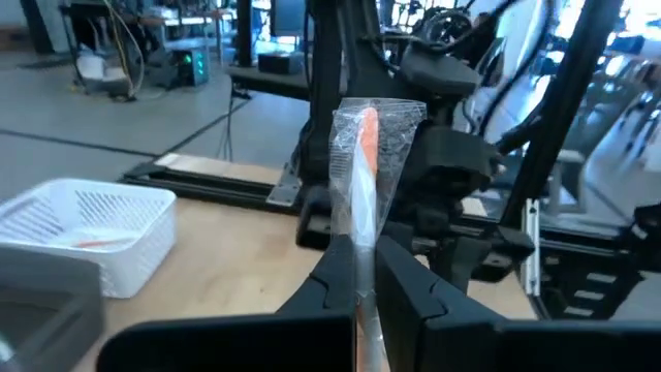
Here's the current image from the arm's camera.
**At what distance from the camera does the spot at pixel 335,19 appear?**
approx. 18.7 inches

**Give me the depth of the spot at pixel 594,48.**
approx. 16.9 inches

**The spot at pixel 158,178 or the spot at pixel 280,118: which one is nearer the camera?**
the spot at pixel 158,178

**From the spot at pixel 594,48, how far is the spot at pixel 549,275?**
approx. 15.2 inches

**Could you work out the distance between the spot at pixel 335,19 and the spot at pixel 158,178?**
approx. 18.4 inches

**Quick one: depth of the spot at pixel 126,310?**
approx. 16.2 inches

